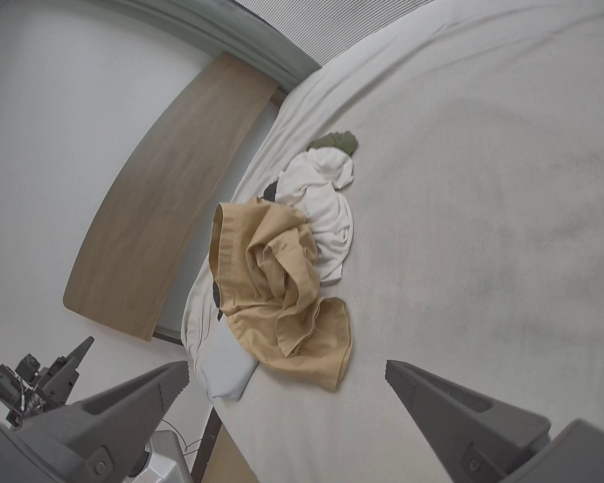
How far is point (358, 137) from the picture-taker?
398mm

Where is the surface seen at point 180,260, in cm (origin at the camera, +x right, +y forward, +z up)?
(-48.9, 76.4, -6.9)

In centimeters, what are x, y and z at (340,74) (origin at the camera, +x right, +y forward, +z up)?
(14.9, 66.3, 61.5)

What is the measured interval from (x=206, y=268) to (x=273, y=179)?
0.395 metres

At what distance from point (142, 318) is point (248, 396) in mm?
641

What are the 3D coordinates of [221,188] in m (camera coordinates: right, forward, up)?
(-0.379, 0.953, 0.258)

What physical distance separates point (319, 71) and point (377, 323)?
1.203 metres

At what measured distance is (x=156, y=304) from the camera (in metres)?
0.691

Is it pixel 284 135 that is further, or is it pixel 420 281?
pixel 284 135

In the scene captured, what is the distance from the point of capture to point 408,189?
263mm

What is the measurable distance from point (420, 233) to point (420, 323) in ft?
0.329

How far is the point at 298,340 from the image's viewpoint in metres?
0.244

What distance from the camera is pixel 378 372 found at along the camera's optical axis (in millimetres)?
185

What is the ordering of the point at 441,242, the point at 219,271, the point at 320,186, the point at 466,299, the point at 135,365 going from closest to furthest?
the point at 466,299 → the point at 441,242 → the point at 219,271 → the point at 320,186 → the point at 135,365

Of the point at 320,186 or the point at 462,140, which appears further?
the point at 320,186

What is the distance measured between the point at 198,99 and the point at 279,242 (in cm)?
103.1

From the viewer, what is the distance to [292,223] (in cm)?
28.1

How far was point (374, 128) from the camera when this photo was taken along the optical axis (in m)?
0.370

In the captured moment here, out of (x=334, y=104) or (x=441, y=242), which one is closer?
(x=441, y=242)

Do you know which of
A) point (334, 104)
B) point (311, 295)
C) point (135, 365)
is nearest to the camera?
point (311, 295)

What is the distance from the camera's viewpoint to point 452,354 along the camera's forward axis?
0.476ft

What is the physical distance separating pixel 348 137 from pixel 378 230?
0.225 m

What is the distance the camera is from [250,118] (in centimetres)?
100.1
